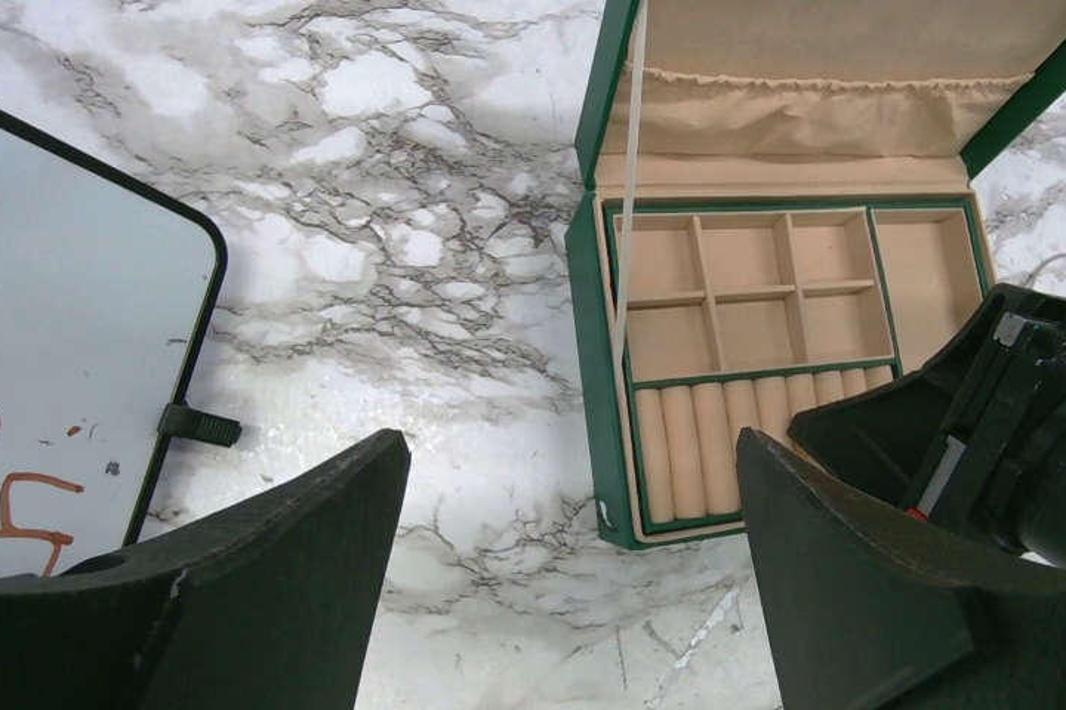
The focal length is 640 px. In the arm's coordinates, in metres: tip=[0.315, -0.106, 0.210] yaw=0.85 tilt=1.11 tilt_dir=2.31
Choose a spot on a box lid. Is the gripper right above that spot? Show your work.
Box lid: pixel (785, 80)
Where the gripper would land: (502, 481)
Offset right in the picture ≈ 0.113 m
Offset up in the picture ≈ 0.173 m
Picture right, in the arm's axes = (cos(yaw), sin(yaw)) = (cos(0.85), sin(0.85)) = (0.660, 0.751)
Picture up, in the arm's axes = (-sin(yaw), cos(yaw)) = (-0.751, 0.660)
Move = offset right × picture right + offset up × picture up = 0.113 × (0.660, 0.751) + 0.173 × (-0.751, 0.660) = (-0.055, 0.199) m
Target = tip + move = (0.315, -0.106) + (-0.055, 0.199) = (0.260, 0.093) m
Length of the move = √((-0.055)² + 0.199²) = 0.206 m
Lined up (within 0.02 m)? 0.206 ≥ 0.02, so no
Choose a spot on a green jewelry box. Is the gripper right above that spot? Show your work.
Green jewelry box: pixel (832, 107)
Where the gripper would land: (502, 481)
Offset right in the picture ≈ 0.144 m
Offset up in the picture ≈ 0.171 m
Picture right, in the arm's axes = (cos(yaw), sin(yaw)) = (cos(0.85), sin(0.85)) = (0.660, 0.751)
Picture up, in the arm's axes = (-sin(yaw), cos(yaw)) = (-0.751, 0.660)
Move = offset right × picture right + offset up × picture up = 0.144 × (0.660, 0.751) + 0.171 × (-0.751, 0.660) = (-0.033, 0.221) m
Target = tip + move = (0.315, -0.106) + (-0.033, 0.221) = (0.282, 0.115) m
Length of the move = √((-0.033)² + 0.221²) = 0.223 m
Lined up (within 0.02 m)? 0.223 ≥ 0.02, so no
